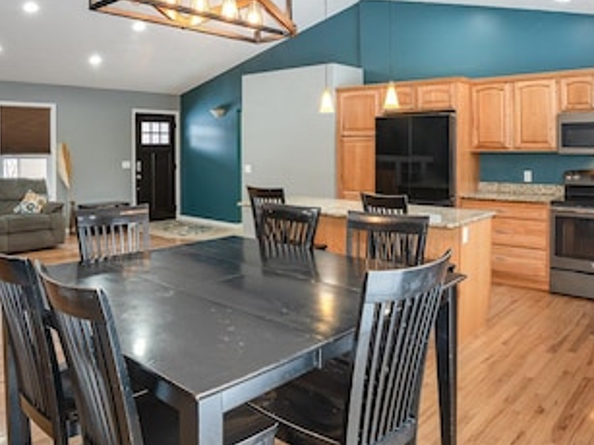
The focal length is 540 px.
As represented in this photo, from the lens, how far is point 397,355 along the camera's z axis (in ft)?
5.60

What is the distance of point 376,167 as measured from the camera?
20.5 ft

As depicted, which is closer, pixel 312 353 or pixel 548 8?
pixel 312 353

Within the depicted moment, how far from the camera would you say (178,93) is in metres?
9.39

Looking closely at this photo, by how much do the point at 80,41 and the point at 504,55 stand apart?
506 cm

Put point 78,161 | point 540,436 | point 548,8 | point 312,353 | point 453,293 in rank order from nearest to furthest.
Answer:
point 312,353 < point 453,293 < point 540,436 < point 548,8 < point 78,161

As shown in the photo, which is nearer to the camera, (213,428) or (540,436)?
(213,428)

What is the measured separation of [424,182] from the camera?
5.84 metres

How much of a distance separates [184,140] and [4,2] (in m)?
4.53

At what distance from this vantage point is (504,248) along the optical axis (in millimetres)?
5519

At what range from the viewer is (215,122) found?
8885 mm

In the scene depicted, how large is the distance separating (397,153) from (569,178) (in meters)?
1.64

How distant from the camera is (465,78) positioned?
5.73 meters

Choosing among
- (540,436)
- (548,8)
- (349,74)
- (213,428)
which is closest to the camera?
(213,428)

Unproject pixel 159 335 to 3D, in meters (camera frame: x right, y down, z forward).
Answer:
(-0.42, 0.33, 1.65)

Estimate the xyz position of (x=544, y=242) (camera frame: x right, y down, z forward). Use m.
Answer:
(2.26, 0.15, 5.29)

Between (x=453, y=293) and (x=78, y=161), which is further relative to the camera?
(x=78, y=161)

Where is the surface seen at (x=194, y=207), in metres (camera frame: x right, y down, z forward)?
(-1.85, -0.29, 9.45)

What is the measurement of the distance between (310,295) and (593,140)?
4.15 meters

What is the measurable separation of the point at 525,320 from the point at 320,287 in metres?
2.88

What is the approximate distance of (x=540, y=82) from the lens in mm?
5341

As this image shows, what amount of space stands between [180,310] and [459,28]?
17.7 ft

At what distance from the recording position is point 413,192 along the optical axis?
234 inches
